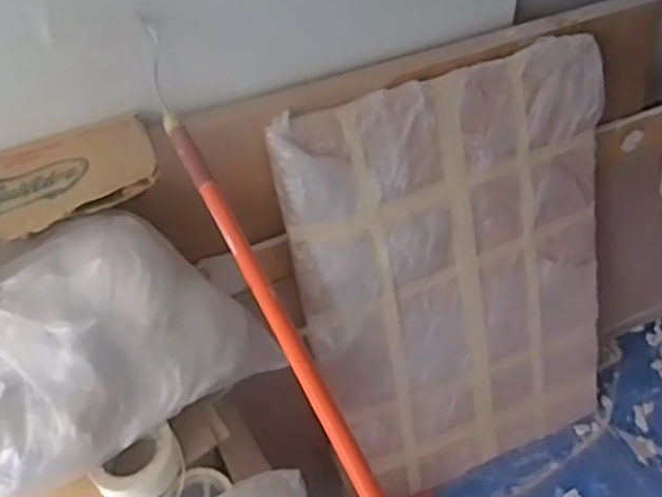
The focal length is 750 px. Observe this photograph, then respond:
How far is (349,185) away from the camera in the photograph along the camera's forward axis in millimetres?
1181

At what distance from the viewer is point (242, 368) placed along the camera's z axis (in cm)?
109.1

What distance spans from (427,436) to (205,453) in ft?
1.98

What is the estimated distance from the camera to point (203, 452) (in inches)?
41.15

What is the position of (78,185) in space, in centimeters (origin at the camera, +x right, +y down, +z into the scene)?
(-31.0, -7.8, 92.0)

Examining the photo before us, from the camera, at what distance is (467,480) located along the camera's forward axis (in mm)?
1596

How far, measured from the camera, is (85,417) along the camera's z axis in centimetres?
88.4

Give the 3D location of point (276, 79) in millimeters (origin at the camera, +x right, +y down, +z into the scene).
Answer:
(-97, -300, 1311)

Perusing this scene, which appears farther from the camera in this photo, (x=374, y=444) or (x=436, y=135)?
(x=374, y=444)

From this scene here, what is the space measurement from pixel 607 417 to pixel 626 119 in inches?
26.43

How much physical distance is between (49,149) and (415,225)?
1.926 feet

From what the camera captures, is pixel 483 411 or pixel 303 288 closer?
pixel 303 288

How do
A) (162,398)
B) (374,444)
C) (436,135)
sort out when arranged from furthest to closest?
(374,444) > (436,135) > (162,398)

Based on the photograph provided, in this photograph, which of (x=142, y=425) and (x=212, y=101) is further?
(x=212, y=101)

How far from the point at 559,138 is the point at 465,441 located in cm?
65.5

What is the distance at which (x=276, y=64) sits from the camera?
1303 mm

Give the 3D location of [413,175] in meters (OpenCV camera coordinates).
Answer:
(0.136, -0.121, 1.216)

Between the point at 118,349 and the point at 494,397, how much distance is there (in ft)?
2.91

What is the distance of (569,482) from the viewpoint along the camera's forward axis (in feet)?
5.16

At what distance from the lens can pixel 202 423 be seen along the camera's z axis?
42.07 inches

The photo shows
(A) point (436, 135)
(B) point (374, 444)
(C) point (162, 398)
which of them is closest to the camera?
(C) point (162, 398)

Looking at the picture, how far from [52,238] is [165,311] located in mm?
168

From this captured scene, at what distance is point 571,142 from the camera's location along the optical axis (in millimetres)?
1323
